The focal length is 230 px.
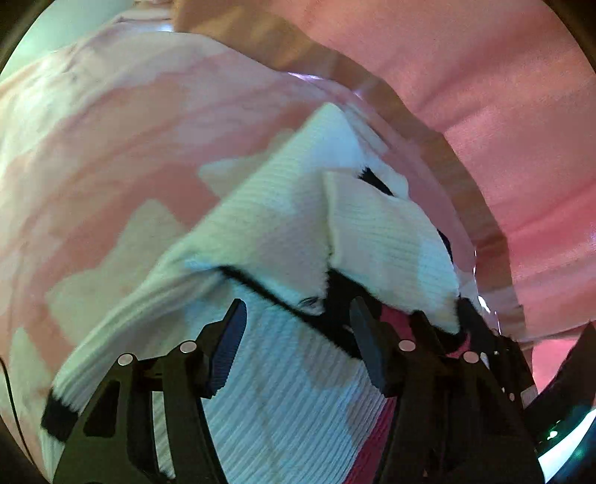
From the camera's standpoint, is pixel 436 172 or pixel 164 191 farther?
pixel 436 172

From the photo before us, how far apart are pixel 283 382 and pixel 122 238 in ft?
0.443

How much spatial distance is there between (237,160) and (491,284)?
43.5cm

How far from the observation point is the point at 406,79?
21.4 cm

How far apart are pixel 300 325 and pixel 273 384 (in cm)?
4.3

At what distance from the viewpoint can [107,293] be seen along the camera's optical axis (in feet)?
0.316

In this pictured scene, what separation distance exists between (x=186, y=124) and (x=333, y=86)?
214mm

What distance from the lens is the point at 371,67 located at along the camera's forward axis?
0.717ft

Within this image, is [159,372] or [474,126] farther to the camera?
[474,126]

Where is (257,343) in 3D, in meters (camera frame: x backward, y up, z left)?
(-0.127, -0.061, 0.025)

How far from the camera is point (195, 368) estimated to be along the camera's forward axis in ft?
0.216

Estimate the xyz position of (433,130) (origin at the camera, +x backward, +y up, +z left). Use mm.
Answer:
(-257, 159, -191)

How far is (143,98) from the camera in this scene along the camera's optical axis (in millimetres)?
141

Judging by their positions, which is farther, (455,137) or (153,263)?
(455,137)

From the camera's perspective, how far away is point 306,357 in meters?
0.138

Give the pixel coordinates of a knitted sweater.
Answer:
(283, 231)

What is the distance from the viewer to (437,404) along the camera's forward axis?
47 mm

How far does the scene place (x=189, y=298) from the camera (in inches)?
4.46
